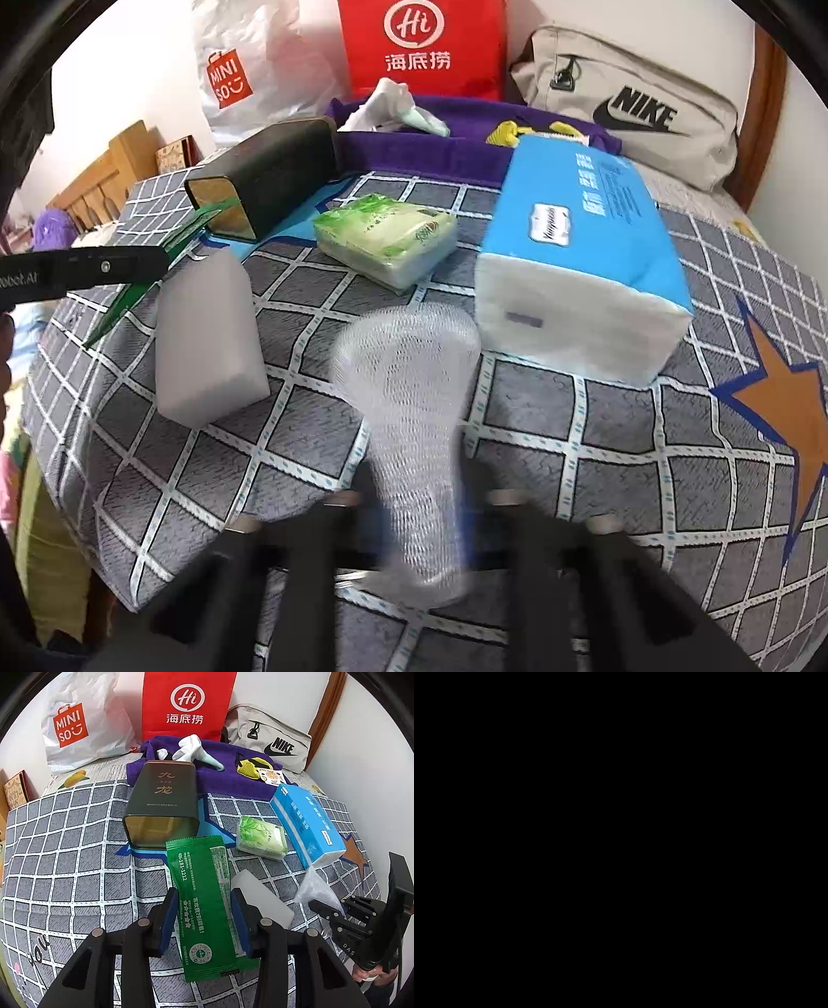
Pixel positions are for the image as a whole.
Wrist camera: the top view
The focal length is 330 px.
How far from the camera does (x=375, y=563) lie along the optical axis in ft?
0.231

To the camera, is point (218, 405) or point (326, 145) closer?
point (218, 405)

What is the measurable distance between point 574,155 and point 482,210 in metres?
0.082

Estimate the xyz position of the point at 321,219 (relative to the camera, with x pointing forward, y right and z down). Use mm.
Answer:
(187, -57, -73)

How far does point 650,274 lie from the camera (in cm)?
9.4

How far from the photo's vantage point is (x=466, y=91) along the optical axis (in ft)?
1.180

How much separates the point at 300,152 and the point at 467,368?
0.718 ft

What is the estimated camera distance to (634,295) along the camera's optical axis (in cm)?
9.3

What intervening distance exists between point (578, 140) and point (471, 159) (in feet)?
0.374

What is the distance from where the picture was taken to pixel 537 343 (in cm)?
12.9

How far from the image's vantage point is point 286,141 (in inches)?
8.18

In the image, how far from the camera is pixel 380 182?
0.256 m

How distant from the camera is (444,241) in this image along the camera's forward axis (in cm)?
17.7

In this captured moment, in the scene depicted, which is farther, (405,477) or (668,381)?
(668,381)

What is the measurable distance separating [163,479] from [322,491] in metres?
0.089

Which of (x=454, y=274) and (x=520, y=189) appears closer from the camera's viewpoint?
(x=520, y=189)

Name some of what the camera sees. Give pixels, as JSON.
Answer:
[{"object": "white foam net sleeve", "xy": [411, 416]}]

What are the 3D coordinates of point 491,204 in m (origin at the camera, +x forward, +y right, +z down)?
(0.228, 0.058, -0.101)
